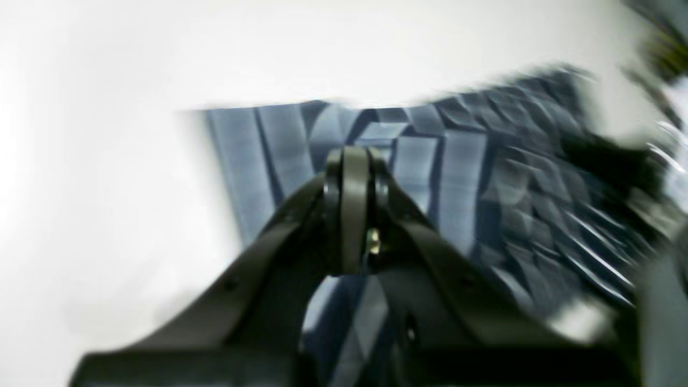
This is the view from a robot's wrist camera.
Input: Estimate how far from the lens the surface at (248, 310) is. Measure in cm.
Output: 5.6 cm
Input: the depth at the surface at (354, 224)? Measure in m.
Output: 0.099 m
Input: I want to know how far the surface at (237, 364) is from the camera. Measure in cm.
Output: 3.9 cm
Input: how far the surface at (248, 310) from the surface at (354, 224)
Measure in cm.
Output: 4.9 cm
